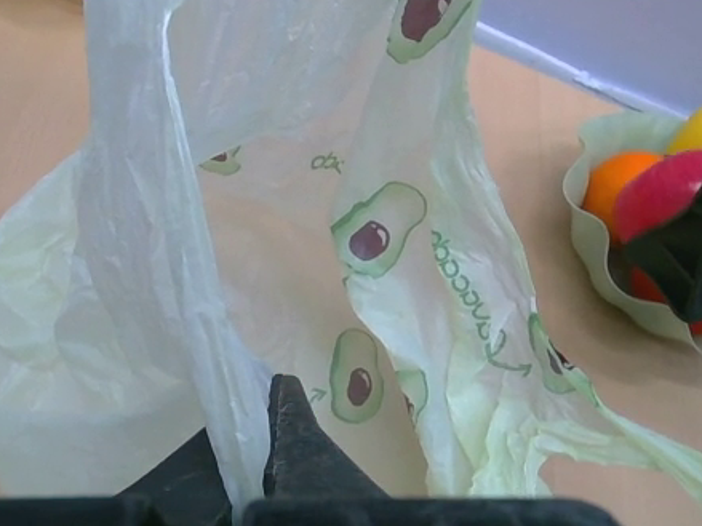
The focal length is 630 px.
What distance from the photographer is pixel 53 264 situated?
25.2 centimetres

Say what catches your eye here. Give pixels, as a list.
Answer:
- plastic bag (327, 229)

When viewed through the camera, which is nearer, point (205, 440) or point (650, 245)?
point (205, 440)

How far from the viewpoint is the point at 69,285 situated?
241 millimetres

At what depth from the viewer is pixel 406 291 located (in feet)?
1.02

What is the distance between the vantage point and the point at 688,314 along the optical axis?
0.36 metres

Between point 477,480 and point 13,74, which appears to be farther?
point 13,74

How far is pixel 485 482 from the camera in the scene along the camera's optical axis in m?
0.29

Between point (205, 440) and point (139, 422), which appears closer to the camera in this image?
point (205, 440)

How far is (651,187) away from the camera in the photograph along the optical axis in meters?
0.44

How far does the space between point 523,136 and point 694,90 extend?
9.70 inches

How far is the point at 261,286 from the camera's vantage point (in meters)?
0.34

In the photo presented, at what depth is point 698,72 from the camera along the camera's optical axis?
26.81 inches

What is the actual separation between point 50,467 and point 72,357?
0.05m

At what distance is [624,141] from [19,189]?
46.1 cm

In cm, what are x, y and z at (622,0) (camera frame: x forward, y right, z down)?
(62.8, 25.2, -24.4)

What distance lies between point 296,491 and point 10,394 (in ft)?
0.69

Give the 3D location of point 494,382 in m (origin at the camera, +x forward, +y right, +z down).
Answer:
(0.305, 0.069, 0.058)
